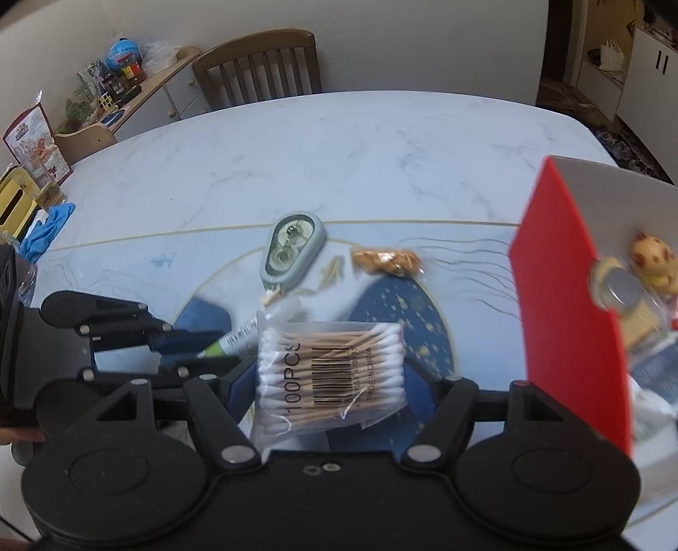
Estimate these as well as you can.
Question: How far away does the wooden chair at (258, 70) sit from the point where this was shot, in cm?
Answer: 91.8 centimeters

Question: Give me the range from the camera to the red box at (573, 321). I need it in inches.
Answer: 5.5 inches

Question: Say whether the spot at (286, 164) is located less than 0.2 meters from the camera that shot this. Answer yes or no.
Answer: No

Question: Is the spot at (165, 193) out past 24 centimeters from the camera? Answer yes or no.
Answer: Yes

